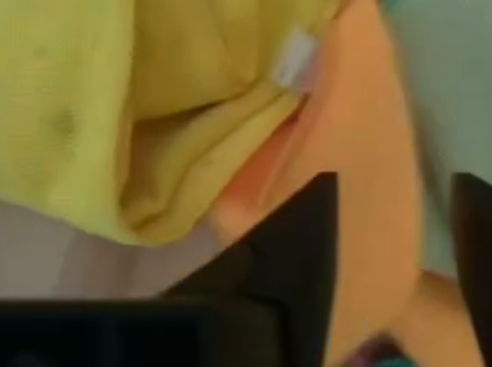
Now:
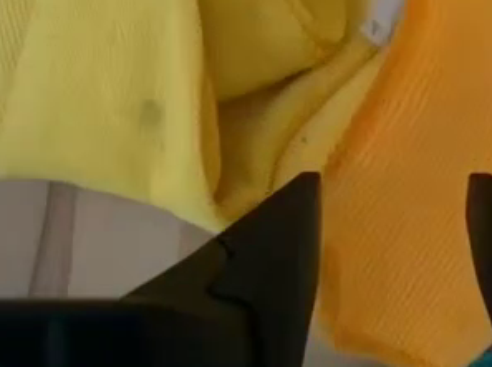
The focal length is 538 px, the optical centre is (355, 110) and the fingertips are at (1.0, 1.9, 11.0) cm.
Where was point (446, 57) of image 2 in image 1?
[340, 100]
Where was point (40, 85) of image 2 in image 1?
out of view
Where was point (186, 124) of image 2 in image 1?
[102, 134]
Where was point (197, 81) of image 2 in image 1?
[121, 95]
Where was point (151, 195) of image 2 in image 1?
[48, 203]
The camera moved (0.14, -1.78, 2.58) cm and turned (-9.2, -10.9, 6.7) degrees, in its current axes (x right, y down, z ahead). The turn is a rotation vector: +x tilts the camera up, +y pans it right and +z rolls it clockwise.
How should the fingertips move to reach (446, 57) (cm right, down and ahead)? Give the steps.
Match in image 1: (340, 100)
Lens distortion: small
Corrected for the turn = (340, 100) rotated by (9.2, 10.9, -6.7) degrees = (437, 8)
Disparity in y = 8 - 57 = -49 px
Pixels from centre = 8 - 110 = -102 px
Depth = (focal length × move down - pixels from centre × move ahead) / disparity = (538 × (-1.78) - (-102) × 2.58) / (-49) = (-957.64 - (-263.16)) / (-49) = -694.48 / (-49) = 14.2 cm
Right of the camera = (x - centre x) × depth / focal length = (446 - 355) × 14.2 / 538 = 2.4 cm
Down from the camera = (y - centre y) × depth / focal length = (57 - 110) × 14.2 / 538 = -1.4 cm
Offset = (right, down, depth) - fingertips = (2.4, -1.4, 14.2) - (1.0, 1.9, 11.0) = (1.4, -3.3, 3.2) cm
Would the fingertips close on that exact spot? no
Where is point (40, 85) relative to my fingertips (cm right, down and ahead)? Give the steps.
Match in image 1: out of view, so can't triangulate
Estimated depth ≈ 17.5 cm
Right of the camera ≈ -10.4 cm
Down from the camera ≈ -0.8 cm
Offset = (right, down, depth) - fingertips = (-10.4, -0.8, 17.5) - (1.0, 1.9, 11.0) = (-11.4, -2.7, 6.5) cm
Would the fingertips close on that exact spot? no
